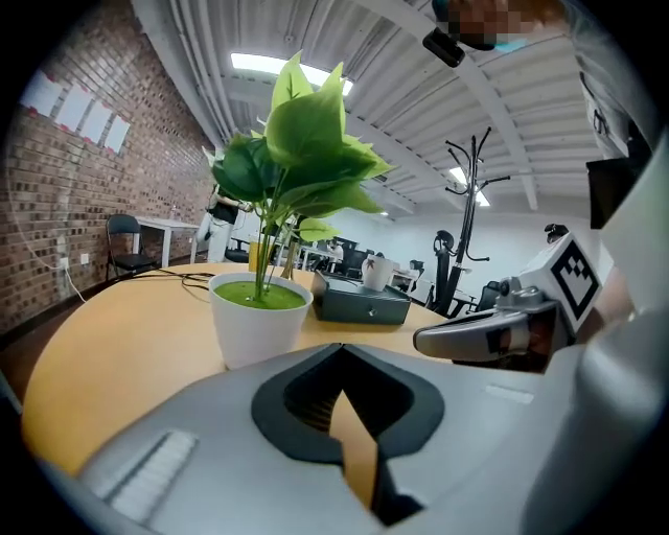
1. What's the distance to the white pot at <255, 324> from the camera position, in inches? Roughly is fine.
Approx. 4 in.
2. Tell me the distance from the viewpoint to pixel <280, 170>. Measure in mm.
Approx. 117 mm.
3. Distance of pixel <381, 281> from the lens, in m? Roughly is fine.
Approx. 0.41 m.
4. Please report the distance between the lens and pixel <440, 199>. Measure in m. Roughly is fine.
Approx. 3.57 m.
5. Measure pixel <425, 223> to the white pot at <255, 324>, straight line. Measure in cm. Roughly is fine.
Approx. 480 cm.
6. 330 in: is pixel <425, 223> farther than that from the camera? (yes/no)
No.
